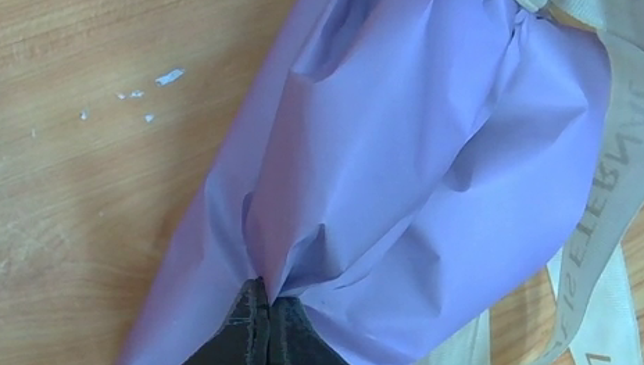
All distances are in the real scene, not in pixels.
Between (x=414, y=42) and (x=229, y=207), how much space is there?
54 mm

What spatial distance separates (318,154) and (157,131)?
0.07m

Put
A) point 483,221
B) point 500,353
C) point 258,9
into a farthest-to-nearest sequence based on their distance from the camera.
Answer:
point 500,353 > point 258,9 > point 483,221

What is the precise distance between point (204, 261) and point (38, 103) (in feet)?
0.23

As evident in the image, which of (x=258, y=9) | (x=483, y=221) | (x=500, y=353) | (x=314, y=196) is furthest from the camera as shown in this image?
(x=500, y=353)

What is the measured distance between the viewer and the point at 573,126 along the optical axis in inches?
6.32

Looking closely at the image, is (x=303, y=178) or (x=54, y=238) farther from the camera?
(x=54, y=238)

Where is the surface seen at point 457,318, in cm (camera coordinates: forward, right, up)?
(16.7, 3.7, -3.8)

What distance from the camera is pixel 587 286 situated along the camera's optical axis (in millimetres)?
216

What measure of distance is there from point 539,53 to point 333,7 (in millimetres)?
53

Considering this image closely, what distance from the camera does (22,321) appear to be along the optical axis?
6.43 inches

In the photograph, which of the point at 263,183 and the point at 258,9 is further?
the point at 258,9

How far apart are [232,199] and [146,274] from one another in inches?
2.13

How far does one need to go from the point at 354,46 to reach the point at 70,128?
8.5cm

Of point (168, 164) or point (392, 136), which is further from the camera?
point (168, 164)

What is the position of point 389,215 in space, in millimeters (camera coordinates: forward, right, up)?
(130, 14, -7)

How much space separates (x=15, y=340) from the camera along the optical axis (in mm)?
163

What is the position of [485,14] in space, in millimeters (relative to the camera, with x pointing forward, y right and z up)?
(143, 37, 38)

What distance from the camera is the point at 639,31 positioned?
15.2 centimetres

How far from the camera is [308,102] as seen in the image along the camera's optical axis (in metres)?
0.13

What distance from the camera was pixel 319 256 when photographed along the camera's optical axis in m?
0.12

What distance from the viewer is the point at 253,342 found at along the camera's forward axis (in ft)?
0.33

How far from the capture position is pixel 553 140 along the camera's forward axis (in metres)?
0.16
